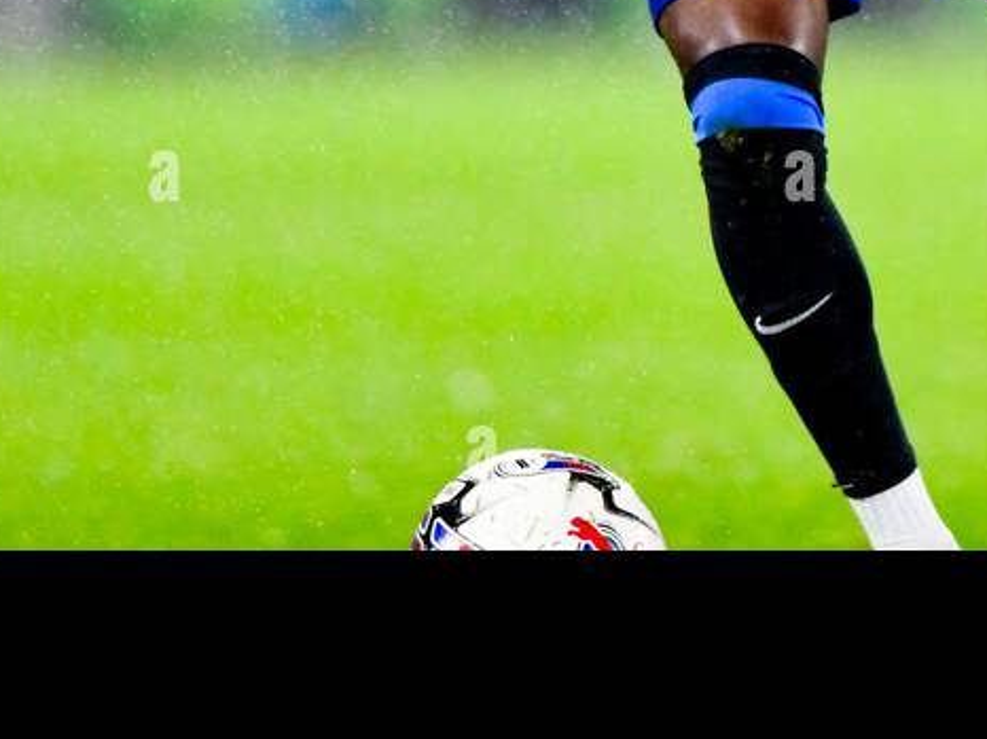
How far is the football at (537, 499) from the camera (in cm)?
785.9
